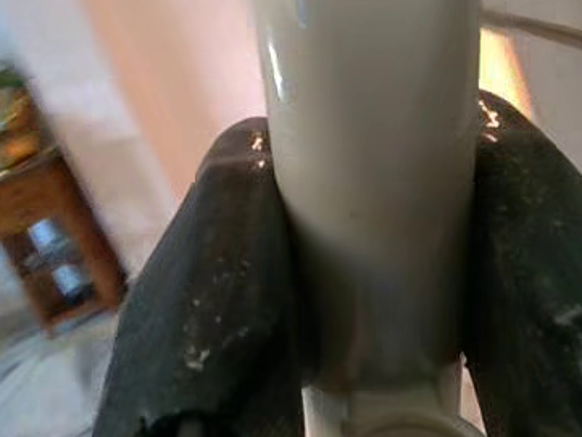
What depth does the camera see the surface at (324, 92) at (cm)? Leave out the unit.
6.1

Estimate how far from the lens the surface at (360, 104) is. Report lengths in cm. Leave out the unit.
6.0

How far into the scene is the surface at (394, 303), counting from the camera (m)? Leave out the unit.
0.071

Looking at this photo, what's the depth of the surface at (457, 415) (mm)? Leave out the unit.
68

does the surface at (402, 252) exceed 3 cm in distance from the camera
yes

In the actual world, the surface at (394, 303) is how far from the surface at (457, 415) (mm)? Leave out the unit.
13

